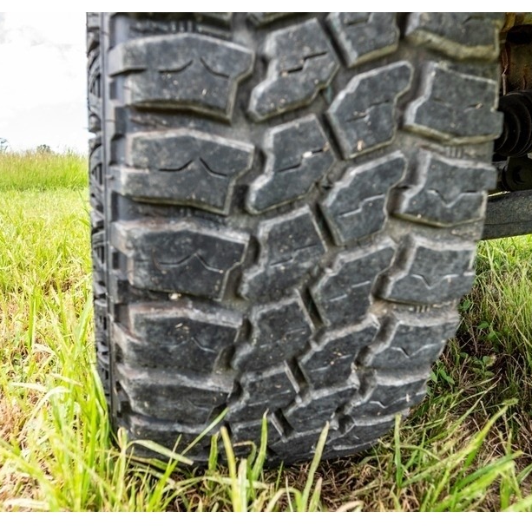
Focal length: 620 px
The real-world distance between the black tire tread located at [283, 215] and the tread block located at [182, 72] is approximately 11 cm.
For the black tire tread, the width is 27 cm.
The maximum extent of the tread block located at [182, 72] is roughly 9 cm.
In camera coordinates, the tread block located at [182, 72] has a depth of 38 cm.
